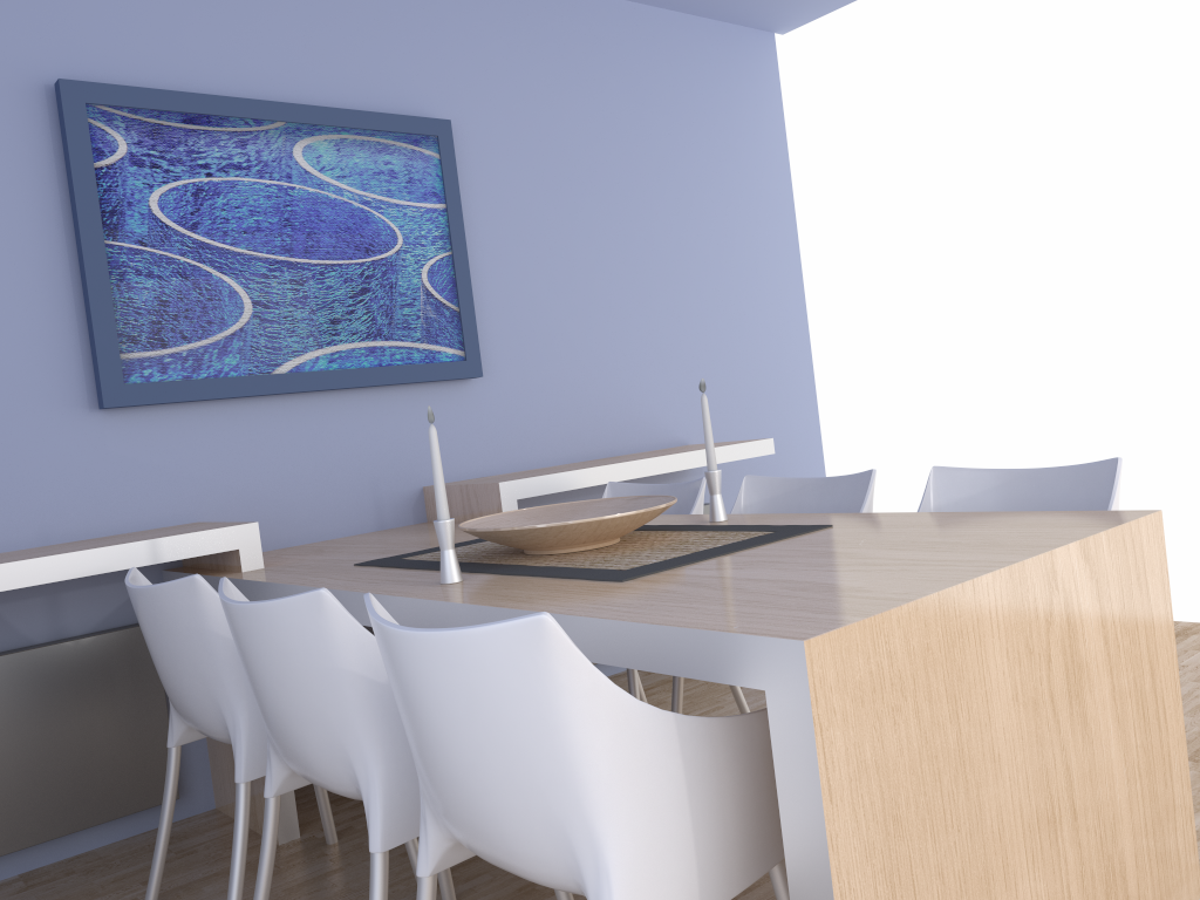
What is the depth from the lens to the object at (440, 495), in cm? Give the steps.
Edge pixels: (429, 407), (451, 583)
True size across the view ≈ 34.5 cm
Size in pixels = √((451 - 429)² + (583 - 407)²) = 177 px
Focal length ≈ 1040 px
Distance from the camera = focal length · true size / size in pixels = 1040 · 34.5 / 177 = 202.7 cm
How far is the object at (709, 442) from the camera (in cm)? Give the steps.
Edge pixels: (704, 380), (718, 522)
True size across the view ≈ 34.4 cm
Size in pixels = √((718 - 704)² + (522 - 380)²) = 143 px
Distance from the camera = focal length · true size / size in pixels = 1040 · 34.4 / 143 = 250.2 cm
